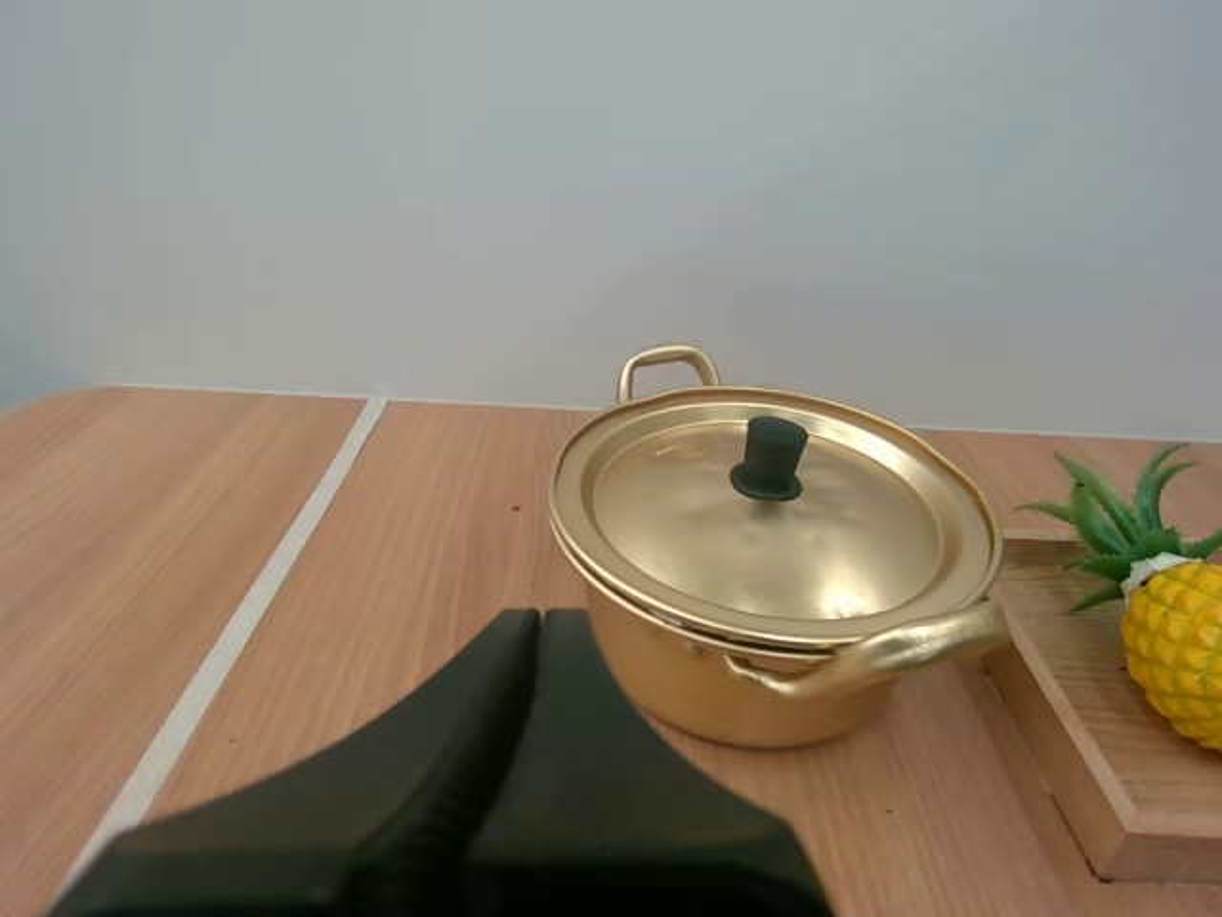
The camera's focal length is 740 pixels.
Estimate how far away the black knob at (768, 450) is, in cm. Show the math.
True size ≈ 3.2 cm
Edges: (763, 500), (773, 416)
Apparent size = √((773 − 763)² + (500 − 416)²) = 85 px
Depth = focal length × true size / apparent size = 740 × 3.2 / 85 = 27.9 cm
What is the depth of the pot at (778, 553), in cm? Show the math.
True size ≈ 15.8 cm
Edges: (552, 488), (983, 649)
Apparent size = √((983 − 552)² + (649 − 488)²) = 460 px
Depth = focal length × true size / apparent size = 740 × 15.8 / 460 = 25.4 cm
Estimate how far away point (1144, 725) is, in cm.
28.0
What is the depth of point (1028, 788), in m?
0.264
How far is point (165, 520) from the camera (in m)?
0.372
